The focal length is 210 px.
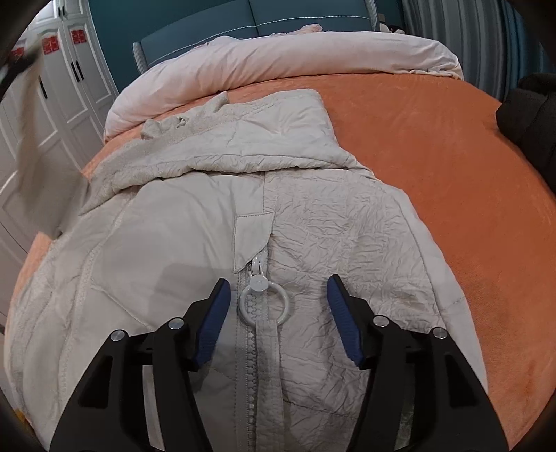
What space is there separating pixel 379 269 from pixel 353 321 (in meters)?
0.046

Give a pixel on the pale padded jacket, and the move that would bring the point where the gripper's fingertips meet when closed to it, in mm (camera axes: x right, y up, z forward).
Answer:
[181,243], offset (-72, 25, 19)

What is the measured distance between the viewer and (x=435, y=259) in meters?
0.102

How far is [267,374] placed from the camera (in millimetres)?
91

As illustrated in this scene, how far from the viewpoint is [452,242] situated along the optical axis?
12.2cm

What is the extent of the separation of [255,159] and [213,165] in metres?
0.042

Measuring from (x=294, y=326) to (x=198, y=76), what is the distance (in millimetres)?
915

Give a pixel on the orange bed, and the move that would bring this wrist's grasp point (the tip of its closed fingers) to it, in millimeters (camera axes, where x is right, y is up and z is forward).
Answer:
(434, 156), offset (182, 119, 63)

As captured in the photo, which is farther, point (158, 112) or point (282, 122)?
point (158, 112)

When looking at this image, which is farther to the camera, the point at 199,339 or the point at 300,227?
the point at 300,227

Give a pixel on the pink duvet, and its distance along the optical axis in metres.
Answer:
[278, 59], 0.612 metres

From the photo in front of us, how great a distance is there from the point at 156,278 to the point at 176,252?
0.024 meters

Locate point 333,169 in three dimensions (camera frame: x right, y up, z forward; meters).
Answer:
(0.047, 0.049, 0.174)

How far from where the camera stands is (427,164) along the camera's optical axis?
7.27 inches

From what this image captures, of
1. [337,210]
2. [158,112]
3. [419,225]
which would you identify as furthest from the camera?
[158,112]

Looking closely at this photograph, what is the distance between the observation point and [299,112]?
0.233 meters

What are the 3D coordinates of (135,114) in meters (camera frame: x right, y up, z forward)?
(-0.658, 0.523, 0.743)

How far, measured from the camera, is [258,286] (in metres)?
0.119

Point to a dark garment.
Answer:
(531, 111)

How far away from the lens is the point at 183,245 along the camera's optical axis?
5.80 inches

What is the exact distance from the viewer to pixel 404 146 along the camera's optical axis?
21.4 centimetres
